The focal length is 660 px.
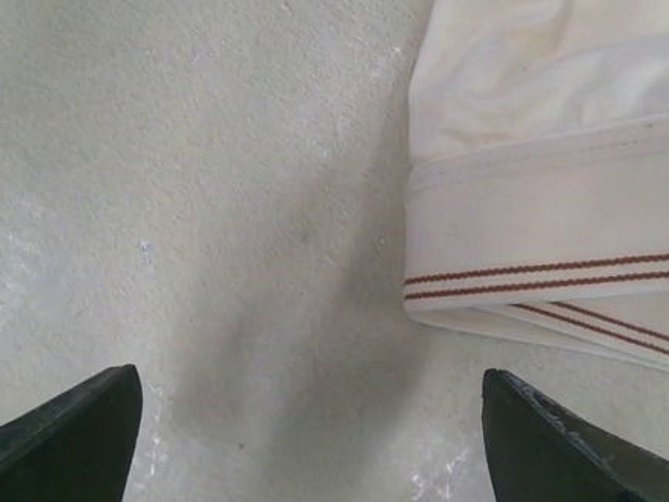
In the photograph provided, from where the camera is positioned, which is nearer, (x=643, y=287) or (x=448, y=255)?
(x=643, y=287)

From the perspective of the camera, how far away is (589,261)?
13.7cm

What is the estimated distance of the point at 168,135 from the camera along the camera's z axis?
0.592 feet

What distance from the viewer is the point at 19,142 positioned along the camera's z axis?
0.18 m

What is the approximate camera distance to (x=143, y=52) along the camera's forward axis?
17.9 cm

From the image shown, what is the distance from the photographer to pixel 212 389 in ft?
0.61

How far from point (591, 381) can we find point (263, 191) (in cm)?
10.6

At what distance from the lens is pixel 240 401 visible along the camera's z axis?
0.19m

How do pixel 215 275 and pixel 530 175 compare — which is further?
pixel 215 275

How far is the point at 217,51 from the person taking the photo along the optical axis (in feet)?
0.59

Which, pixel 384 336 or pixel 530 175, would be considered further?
pixel 384 336

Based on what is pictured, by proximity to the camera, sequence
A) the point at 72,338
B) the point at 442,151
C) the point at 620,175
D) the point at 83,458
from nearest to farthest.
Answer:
the point at 83,458 → the point at 620,175 → the point at 442,151 → the point at 72,338

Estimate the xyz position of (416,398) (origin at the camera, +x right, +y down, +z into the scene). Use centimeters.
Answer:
(2.3, 4.2, 18.5)

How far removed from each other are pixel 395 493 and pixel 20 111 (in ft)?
0.49

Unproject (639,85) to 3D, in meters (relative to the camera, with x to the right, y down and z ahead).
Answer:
(0.063, -0.034, 0.137)

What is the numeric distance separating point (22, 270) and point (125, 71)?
0.203 ft

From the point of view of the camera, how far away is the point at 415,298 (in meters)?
0.16

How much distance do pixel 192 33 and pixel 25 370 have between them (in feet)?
0.34

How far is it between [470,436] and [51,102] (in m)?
0.15

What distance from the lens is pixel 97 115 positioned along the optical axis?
0.591 feet

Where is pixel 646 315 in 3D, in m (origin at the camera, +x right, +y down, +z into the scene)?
(0.087, 0.018, 0.182)

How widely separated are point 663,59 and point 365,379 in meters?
0.11

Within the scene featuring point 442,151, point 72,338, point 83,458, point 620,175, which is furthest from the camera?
point 72,338
